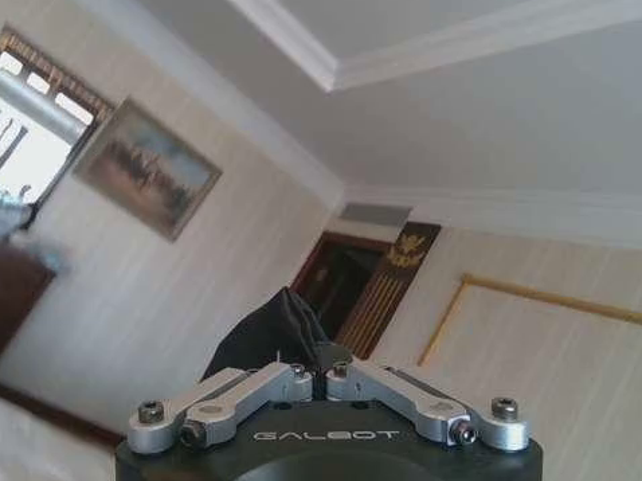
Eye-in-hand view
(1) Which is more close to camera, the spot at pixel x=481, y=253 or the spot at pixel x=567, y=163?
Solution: The spot at pixel x=567, y=163, it seems.
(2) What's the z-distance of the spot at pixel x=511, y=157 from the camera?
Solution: The depth is 265 cm.
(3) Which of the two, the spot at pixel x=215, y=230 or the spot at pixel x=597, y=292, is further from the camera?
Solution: The spot at pixel x=215, y=230 sits farther back.
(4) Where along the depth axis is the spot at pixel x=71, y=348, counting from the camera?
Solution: Roughly 332 cm.
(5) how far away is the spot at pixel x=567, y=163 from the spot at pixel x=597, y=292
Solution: About 58 cm apart.
